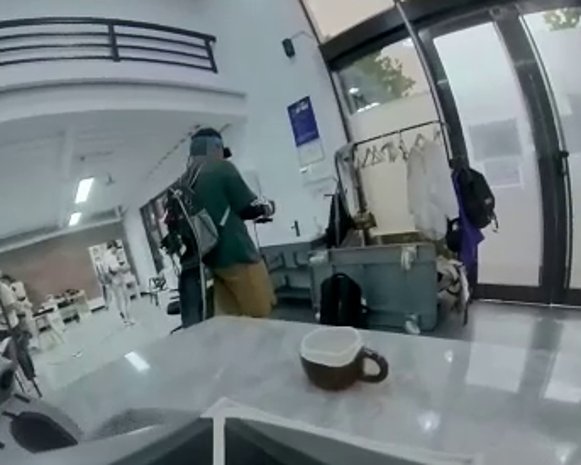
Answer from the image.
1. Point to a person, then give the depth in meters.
x=224, y=244, 1.41 meters
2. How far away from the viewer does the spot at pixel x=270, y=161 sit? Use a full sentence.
Relative to the camera, the spot at pixel x=270, y=161 sits at a depth of 3.12 meters.
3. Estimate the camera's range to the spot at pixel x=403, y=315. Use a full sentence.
Looking through the camera, the spot at pixel x=403, y=315 is about 2.00 meters away.
